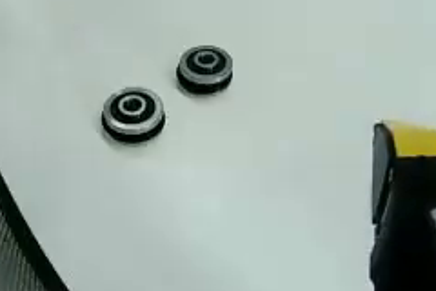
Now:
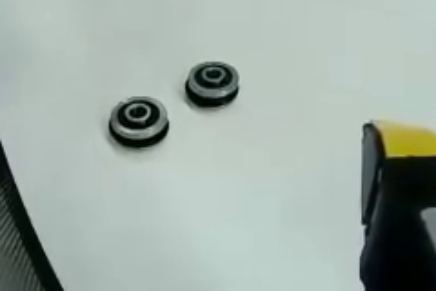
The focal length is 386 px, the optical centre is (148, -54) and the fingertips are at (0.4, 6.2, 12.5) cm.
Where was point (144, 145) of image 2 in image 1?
[140, 140]
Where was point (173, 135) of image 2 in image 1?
[169, 127]
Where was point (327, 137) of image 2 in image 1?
[326, 122]
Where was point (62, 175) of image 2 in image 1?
[57, 178]
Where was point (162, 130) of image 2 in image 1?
[158, 123]
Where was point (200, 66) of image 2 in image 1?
[192, 51]
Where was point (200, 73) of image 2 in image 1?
[192, 58]
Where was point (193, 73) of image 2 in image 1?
[185, 58]
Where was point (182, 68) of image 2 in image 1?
[173, 53]
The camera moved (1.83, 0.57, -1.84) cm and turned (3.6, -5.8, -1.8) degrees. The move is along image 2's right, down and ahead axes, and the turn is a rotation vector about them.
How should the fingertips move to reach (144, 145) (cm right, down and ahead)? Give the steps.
In image 1: (140, 140)
Lens distortion: large, but it has little effect on this depth
Without the rotation = (140, 140) rotated by (-3.6, 5.8, 1.8) degrees = (173, 172)
Shift in x = 173 - 144 = 29 px
Pixels from centre = 173 - 148 = 25 px
Depth = (focal length * move right - pixels from centre * move ahead) / shift = (386 * 1.83 - 25 * (-1.84)) / 29 = (706.38 - (-46)) / 29 = 752.38 / 29 = 25.9 cm
Right of the camera ≈ -0.3 cm
Down from the camera ≈ 14.7 cm
From the fingertips = (right, down, depth) - fingertips = (-0.3, 14.7, 25.9) - (0.4, 6.2, 12.5) = (-0.7, 8.5, 13.4) cm
If I closed now, would that point be between the fingertips? no
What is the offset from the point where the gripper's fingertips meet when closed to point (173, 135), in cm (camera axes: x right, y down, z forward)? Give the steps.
In image 1: (169, 127)
Lens distortion: large, but it has little effect on this depth
Without the rotation = (169, 127) rotated by (-3.6, 5.8, 1.8) degrees = (204, 161)
Shift in x = 204 - 173 = 31 px
Pixels from centre = 204 - 148 = 56 px
Depth = (focal length * move right - pixels from centre * move ahead) / shift = (386 * 1.83 - 56 * (-1.84)) / 31 = (706.38 - (-103.04)) / 31 = 809.42 / 31 = 26.1 cm
Right of the camera ≈ 1.8 cm
Down from the camera ≈ 13.9 cm
From the fingertips = (right, down, depth) - fingertips = (1.8, 13.9, 26.1) - (0.4, 6.2, 12.5) = (1.4, 7.7, 13.6) cm
If I closed now, would that point be between the fingertips? no
